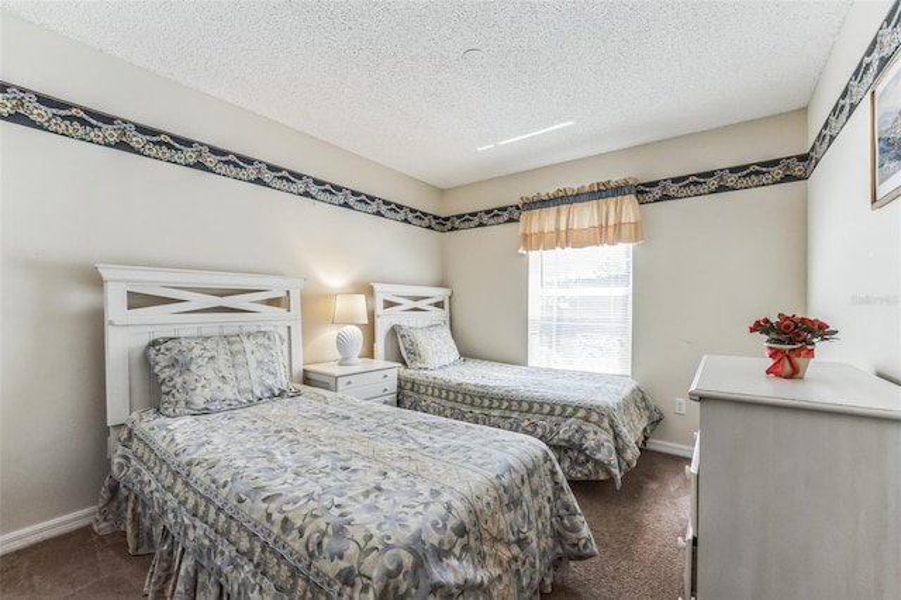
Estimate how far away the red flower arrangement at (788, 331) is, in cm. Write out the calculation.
Edges: (749, 326), (837, 338)
Real size ≈ 30.7 cm
Size in the image = √((837 - 749)² + (338 - 326)²) = 89 px
Focal length ≈ 380 px
Distance from the camera = focal length · real size / size in the image = 380 · 30.7 / 89 = 131.1 cm
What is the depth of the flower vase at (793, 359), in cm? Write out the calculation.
Edges: (766, 353), (814, 353)
Real size ≈ 16.3 cm
Size in the image = 814 - 766 = 48 px
Distance from the camera = focal length · real size / size in the image = 380 · 16.3 / 48 = 129.0 cm
